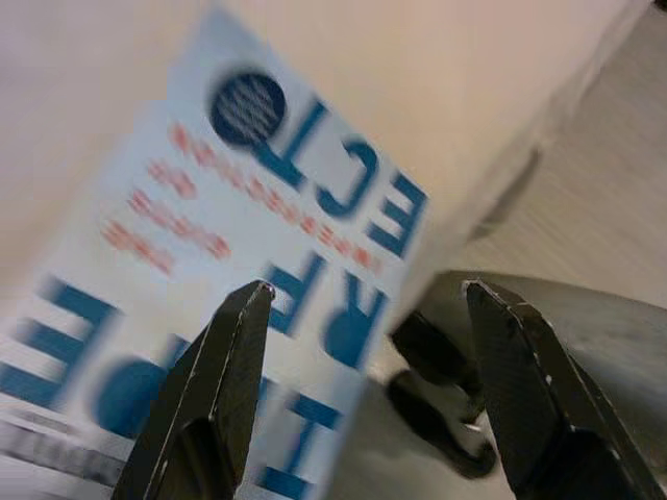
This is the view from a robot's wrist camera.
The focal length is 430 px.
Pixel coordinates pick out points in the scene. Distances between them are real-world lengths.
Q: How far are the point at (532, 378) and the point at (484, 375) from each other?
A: The Euclidean distance from the point at (532, 378) to the point at (484, 375) measures 24 millimetres.
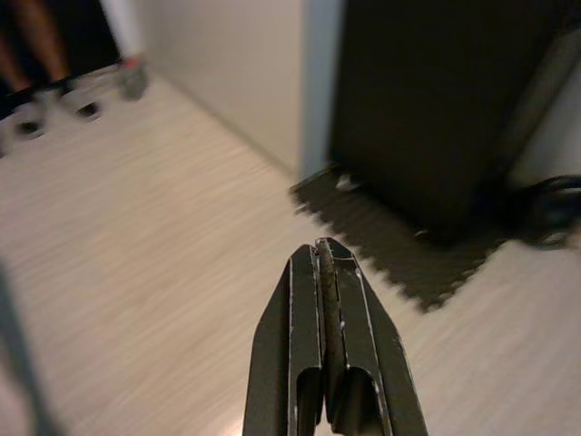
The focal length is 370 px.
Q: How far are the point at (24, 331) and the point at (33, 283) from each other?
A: The Euclidean distance from the point at (24, 331) to the point at (33, 283) measures 141 millimetres.
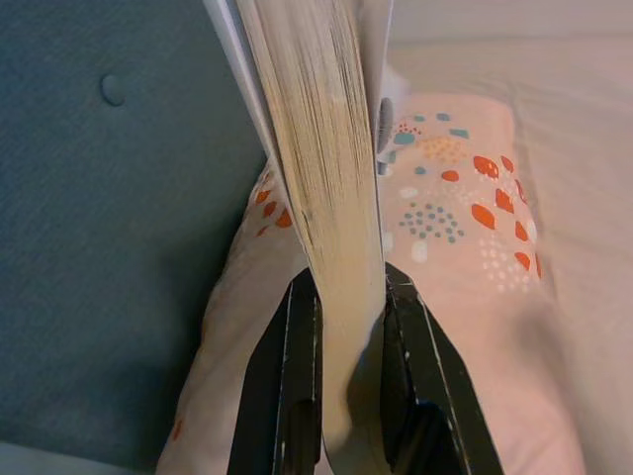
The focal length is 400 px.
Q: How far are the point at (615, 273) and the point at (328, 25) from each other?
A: The Euclidean distance from the point at (615, 273) to the point at (328, 25) measures 533 millimetres.
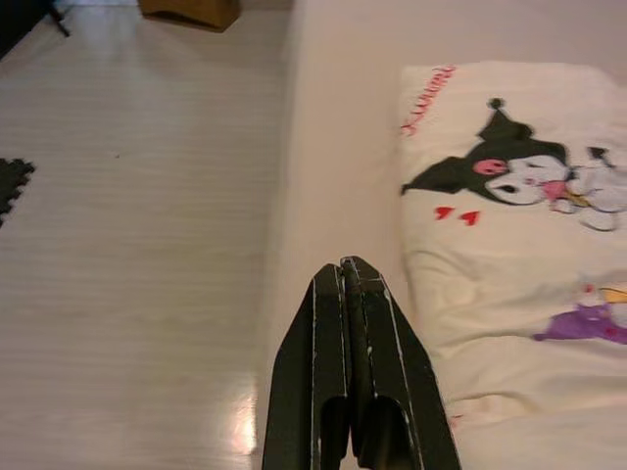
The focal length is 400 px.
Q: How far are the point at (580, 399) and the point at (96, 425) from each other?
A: The Euclidean distance from the point at (580, 399) to the point at (96, 425) measures 834 millimetres.
